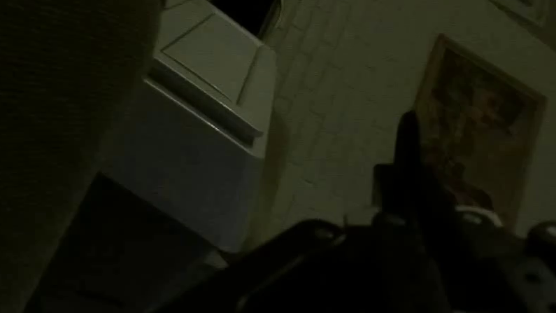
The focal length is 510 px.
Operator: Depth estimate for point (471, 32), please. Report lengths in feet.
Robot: Roughly 7.5 ft.
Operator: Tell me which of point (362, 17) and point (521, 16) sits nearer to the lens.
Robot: Point (362, 17), it seems.
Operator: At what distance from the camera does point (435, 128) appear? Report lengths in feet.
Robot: Point (435, 128) sits about 7.0 ft away.
